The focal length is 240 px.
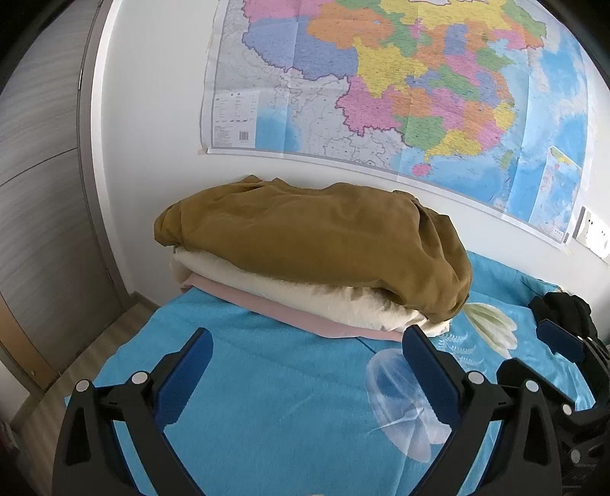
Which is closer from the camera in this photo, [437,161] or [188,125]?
[437,161]

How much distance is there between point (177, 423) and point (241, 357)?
101mm

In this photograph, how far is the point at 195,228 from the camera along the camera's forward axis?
0.953 ft

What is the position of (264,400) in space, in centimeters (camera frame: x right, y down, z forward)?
(-3.8, 13.1, 19.2)

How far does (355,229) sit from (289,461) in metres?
0.233

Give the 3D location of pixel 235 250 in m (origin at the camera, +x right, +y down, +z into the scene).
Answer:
(-0.077, -0.011, 0.257)

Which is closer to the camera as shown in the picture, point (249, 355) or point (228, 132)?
point (249, 355)

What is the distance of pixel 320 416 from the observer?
183 mm

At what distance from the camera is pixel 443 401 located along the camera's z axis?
2.39 inches

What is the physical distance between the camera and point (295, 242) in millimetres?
242

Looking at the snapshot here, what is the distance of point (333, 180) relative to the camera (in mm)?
460

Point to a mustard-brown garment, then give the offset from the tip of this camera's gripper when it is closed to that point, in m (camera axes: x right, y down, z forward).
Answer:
[313,252], offset (0.009, -0.042, 0.105)

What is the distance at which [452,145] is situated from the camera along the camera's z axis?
33.6cm

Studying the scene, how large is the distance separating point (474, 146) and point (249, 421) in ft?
1.742

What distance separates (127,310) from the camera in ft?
3.467

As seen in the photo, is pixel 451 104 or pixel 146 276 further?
pixel 146 276

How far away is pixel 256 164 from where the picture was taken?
50.3 centimetres

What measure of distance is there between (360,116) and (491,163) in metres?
0.273
